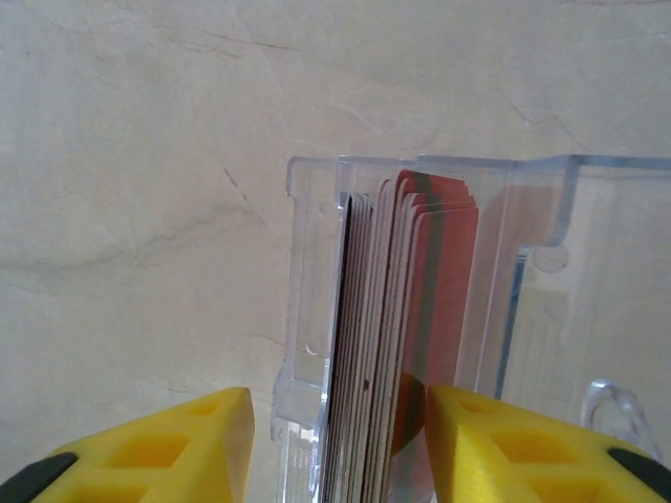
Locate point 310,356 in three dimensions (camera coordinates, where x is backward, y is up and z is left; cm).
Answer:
(-18.8, -4.7, 0.9)

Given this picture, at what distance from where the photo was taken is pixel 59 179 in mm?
218

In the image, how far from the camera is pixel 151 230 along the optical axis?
0.671ft

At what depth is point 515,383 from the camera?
0.162 meters

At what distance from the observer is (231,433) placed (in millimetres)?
77

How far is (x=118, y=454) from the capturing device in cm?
6.6

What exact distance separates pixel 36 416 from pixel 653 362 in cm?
32.1

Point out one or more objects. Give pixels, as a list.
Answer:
- credit cards [440,293]

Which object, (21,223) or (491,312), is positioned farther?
(21,223)

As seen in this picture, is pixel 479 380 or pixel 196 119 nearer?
pixel 479 380

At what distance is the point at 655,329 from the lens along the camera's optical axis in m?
0.145

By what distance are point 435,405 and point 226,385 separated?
14.7 cm

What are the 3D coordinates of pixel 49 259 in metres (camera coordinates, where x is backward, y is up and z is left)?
(-0.228, -0.004, 0.157)

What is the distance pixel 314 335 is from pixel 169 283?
3.12 inches

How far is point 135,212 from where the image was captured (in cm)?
20.6

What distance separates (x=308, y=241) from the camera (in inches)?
7.09

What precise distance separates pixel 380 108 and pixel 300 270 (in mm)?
76
